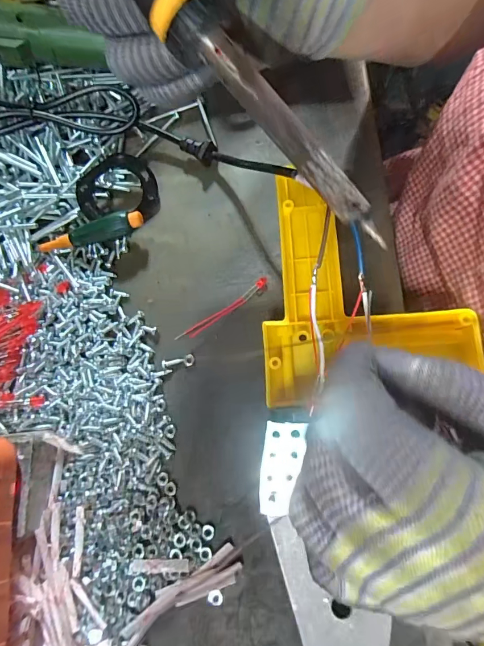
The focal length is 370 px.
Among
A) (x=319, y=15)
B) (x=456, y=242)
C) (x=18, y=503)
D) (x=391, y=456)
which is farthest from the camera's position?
(x=456, y=242)

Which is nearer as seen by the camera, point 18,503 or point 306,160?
point 306,160

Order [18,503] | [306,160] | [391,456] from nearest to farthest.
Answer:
[391,456], [306,160], [18,503]

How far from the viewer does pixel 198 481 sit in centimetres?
22.5

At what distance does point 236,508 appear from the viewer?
22.0 cm

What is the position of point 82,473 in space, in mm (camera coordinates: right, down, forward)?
(-92, 85, 223)

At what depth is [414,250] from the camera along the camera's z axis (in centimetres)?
26.5

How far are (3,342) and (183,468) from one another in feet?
0.453

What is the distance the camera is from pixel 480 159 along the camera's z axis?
18.9cm

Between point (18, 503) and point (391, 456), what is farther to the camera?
point (18, 503)

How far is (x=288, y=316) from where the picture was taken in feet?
0.707

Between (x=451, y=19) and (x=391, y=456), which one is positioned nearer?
(x=391, y=456)

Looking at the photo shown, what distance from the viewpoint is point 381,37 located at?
200mm

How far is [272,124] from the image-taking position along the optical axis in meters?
0.129

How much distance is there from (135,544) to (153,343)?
0.110m

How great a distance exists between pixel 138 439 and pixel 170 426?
20mm

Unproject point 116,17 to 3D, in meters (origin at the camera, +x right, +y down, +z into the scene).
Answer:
(-0.049, -0.118, 0.131)

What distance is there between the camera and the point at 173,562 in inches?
8.27

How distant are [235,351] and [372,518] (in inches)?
5.48

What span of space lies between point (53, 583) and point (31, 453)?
0.064 metres

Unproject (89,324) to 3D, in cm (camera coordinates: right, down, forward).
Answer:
(-10.2, 0.0, 24.8)

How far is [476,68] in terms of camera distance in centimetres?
19.6
